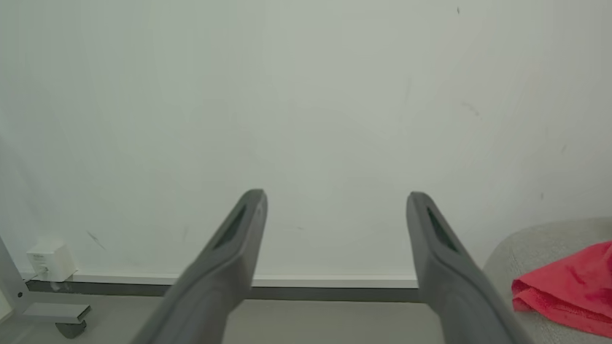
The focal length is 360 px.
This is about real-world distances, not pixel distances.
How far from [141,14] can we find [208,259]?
735 millimetres

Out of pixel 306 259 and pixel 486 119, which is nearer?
pixel 486 119

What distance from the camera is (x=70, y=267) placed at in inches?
39.03

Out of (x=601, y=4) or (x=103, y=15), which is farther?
(x=103, y=15)

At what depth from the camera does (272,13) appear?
62.7 centimetres

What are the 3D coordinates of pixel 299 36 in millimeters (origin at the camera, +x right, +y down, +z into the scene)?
(-11, -237, 631)

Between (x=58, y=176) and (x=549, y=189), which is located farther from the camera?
(x=58, y=176)

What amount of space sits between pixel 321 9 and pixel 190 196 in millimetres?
486

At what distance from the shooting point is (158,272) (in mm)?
940

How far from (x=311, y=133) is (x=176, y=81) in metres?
0.281

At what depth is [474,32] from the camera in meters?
0.555

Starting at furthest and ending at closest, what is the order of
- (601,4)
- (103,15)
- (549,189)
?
(103,15) → (549,189) → (601,4)

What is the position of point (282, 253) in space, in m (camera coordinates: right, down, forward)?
(-0.053, 0.188, 0.824)

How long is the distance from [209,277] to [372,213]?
67.0cm

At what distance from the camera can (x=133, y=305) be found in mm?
952

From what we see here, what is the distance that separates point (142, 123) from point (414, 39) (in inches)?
22.40

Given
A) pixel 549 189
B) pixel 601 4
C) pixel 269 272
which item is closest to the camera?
pixel 601 4

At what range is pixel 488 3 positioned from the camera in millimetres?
535

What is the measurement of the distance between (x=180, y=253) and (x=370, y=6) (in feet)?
2.294

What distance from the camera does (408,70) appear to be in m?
0.605

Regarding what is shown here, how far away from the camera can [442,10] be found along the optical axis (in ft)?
1.826

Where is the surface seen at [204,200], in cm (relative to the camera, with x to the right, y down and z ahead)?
(-22.4, 6.2, 81.6)

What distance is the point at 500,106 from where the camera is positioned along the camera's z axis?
0.587 m
